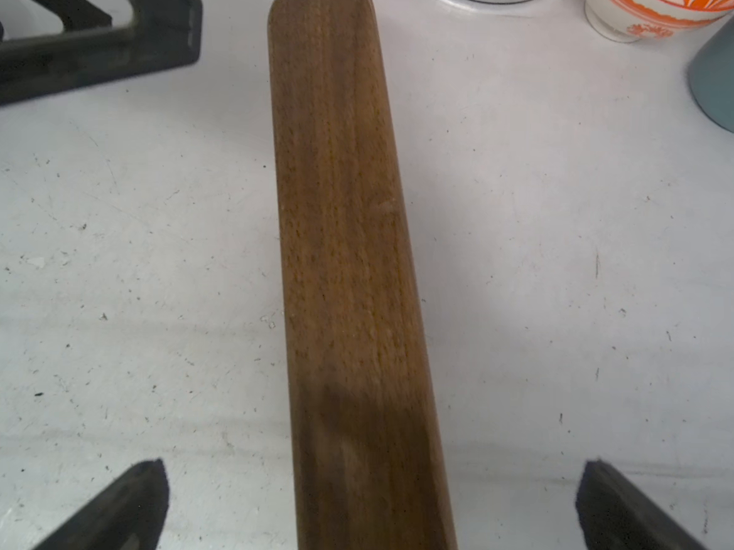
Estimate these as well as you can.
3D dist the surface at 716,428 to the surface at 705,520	4.4 cm
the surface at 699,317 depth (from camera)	24.7 cm
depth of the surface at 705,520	22.0 cm
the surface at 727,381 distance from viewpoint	23.8 cm
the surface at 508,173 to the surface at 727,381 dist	16.3 cm
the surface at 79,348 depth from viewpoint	21.9 cm
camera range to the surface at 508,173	26.2 cm
